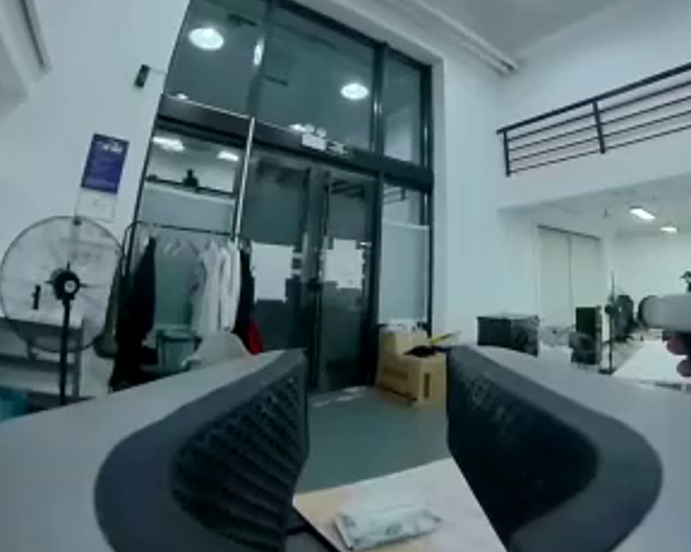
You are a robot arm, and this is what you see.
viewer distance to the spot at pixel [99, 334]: 8.7 ft
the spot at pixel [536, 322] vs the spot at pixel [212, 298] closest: the spot at pixel [212, 298]
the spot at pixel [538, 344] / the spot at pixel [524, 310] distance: 5.0 ft
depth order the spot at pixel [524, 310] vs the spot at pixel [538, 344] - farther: the spot at pixel [524, 310]
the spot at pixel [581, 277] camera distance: 24.4 ft
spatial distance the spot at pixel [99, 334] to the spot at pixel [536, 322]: 15.8 ft
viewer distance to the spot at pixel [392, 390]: 14.0 ft
